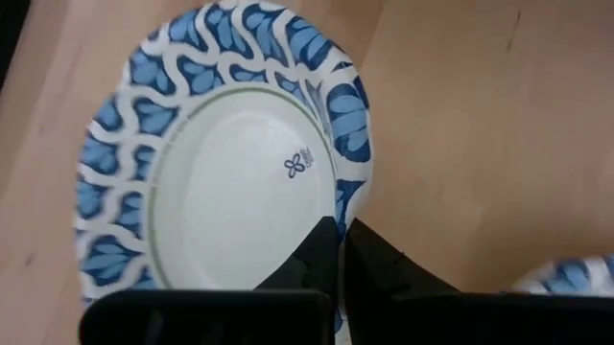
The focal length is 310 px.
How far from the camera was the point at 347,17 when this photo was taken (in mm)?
179

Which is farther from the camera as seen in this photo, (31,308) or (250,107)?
(31,308)

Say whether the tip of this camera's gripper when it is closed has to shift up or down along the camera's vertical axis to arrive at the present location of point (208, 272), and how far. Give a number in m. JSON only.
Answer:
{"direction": "down", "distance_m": 0.027}

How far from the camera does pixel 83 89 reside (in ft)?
0.66

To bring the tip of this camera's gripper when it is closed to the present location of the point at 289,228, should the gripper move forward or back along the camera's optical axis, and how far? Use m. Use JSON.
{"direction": "forward", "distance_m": 0.030}

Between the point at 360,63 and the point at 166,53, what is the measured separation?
0.10m

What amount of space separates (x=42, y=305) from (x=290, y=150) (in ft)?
0.66

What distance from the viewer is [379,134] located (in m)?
0.17

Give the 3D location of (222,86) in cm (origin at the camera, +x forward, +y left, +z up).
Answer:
(14.5, 4.1, 4.2)

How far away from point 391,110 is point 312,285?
135 mm

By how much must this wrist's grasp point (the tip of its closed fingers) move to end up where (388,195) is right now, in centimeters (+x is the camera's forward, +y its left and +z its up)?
(6.3, -3.3, 0.8)

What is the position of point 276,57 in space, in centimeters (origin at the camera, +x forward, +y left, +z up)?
(12.8, 1.4, 4.9)

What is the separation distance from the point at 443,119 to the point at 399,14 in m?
0.06

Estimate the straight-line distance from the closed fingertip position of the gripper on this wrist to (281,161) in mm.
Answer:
48

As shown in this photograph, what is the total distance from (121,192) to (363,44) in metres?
0.15

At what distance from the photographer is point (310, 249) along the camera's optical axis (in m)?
0.08

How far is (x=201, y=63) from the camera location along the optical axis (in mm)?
140

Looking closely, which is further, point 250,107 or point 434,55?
point 434,55

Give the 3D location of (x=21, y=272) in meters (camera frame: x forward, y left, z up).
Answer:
(0.203, 0.191, -0.064)

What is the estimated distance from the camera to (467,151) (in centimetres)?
16.7

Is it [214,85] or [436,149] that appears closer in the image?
[214,85]

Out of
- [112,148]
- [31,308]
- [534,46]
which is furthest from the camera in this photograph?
[31,308]

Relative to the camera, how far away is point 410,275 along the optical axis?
6.3cm

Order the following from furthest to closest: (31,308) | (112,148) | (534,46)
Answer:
(31,308) → (534,46) → (112,148)

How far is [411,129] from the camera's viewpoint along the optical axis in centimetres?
17.2

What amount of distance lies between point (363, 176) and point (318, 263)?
3.8 cm

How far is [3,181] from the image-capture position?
0.20 meters
